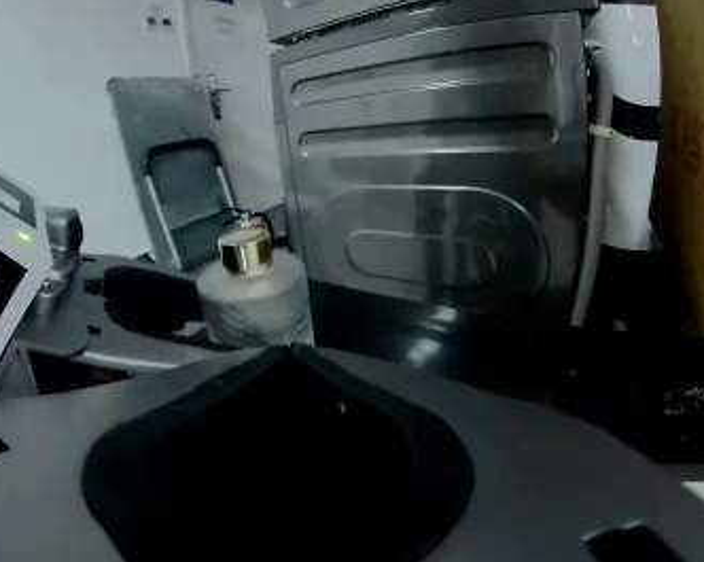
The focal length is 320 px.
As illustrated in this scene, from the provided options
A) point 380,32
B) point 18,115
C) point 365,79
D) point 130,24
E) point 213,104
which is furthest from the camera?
point 213,104

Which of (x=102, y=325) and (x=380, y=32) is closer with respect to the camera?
(x=102, y=325)

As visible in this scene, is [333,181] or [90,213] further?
[90,213]

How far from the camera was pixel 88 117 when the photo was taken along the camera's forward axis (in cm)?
111.2

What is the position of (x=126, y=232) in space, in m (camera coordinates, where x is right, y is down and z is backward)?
(-1.226, -0.211, -1.469)

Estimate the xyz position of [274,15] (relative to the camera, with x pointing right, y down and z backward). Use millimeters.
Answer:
(-118, -448, -411)

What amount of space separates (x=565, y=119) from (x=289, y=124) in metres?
0.43

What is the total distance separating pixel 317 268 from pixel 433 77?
408 mm

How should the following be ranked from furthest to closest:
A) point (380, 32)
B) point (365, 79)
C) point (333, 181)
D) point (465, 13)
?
point (333, 181)
point (365, 79)
point (380, 32)
point (465, 13)

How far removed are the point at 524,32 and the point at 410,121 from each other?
196mm

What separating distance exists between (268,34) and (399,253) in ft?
1.48

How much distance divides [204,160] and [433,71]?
1.62 metres

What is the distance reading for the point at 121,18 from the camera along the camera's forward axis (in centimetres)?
105.8

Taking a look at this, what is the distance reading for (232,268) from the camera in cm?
17.1

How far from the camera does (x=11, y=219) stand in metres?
0.07

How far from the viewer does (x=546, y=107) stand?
347 mm

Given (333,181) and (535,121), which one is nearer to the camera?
(535,121)

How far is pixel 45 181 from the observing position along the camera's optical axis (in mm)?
1030

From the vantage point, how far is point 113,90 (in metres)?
1.06

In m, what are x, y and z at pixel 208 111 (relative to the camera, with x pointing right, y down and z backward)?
(-0.843, -0.993, -1.586)

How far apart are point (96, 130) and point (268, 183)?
1.37 metres

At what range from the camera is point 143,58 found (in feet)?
4.12

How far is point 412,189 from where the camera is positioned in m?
0.48
